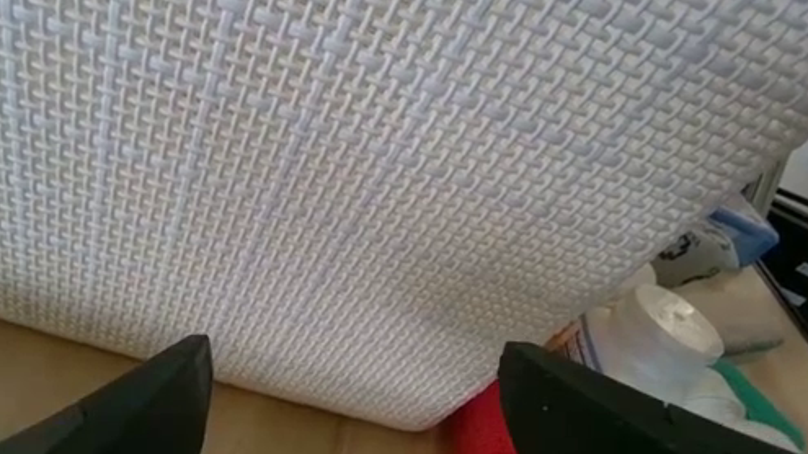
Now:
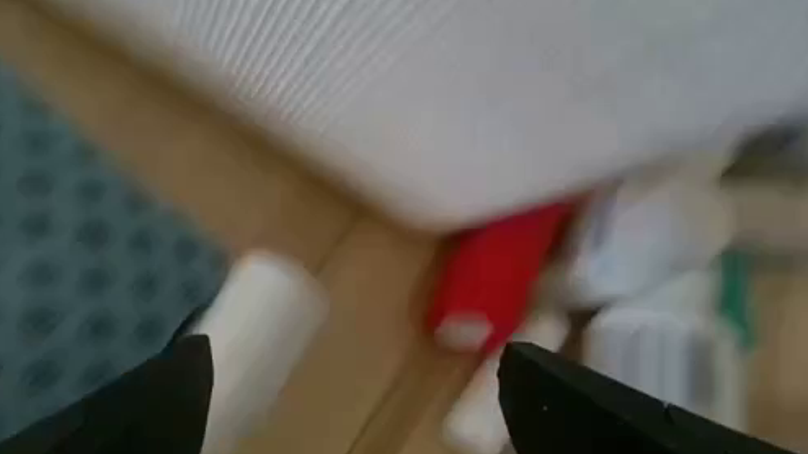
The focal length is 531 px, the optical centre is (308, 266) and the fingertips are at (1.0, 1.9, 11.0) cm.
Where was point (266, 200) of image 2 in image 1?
[234, 448]
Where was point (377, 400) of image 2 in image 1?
out of view
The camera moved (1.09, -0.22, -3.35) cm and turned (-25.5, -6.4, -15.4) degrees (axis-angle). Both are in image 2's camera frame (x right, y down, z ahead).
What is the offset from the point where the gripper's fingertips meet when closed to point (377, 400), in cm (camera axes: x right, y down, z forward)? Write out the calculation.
In image 1: out of view, so can't triangulate
Estimated depth ≈ 21.7 cm
Right of the camera = (x - centre x) · depth / focal length = (377 - 308) · 21.7 / 531 = 2.8 cm
Down from the camera = (y - centre y) · depth / focal length = (400 - 266) · 21.7 / 531 = 5.5 cm
From the fingertips = (right, down, depth) - fingertips = (2.8, 5.5, 21.7) - (1.0, 1.9, 11.0) = (1.8, 3.6, 10.7) cm
Between the fingers? no
